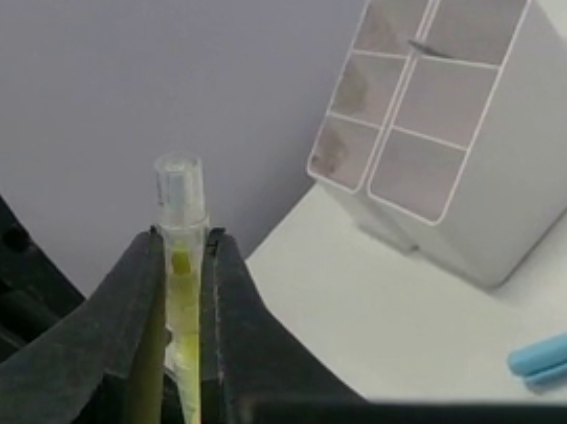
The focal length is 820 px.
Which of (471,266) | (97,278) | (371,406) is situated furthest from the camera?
(97,278)

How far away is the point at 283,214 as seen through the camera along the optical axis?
86.9 cm

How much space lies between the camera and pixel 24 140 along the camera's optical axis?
0.73m

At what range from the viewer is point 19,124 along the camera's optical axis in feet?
2.39

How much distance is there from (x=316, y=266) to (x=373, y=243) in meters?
0.06

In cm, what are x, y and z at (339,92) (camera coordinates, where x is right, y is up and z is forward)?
(4.6, 10.0, 68.4)

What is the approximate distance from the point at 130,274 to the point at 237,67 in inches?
27.71

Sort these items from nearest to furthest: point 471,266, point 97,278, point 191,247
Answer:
point 191,247, point 471,266, point 97,278

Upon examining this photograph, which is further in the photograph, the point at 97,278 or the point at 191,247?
the point at 97,278

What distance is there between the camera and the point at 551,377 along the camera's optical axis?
1.573ft

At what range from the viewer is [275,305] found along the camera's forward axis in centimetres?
72.1

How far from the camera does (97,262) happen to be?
2.599 feet

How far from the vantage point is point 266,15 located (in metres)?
0.81

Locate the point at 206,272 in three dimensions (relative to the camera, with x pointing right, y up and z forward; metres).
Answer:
(-0.012, -0.009, 0.124)

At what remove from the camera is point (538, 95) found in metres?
0.53

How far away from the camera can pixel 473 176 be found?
20.65 inches

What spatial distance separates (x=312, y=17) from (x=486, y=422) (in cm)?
82.0

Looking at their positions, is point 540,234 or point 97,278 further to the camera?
point 97,278

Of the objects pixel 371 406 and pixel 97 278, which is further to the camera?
pixel 97 278

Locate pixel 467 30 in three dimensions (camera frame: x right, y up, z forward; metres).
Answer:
(0.129, 0.129, 0.584)

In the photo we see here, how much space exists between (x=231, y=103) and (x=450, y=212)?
0.34 metres

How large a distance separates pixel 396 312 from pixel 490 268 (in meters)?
0.09

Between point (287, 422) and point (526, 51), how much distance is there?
51.6 cm
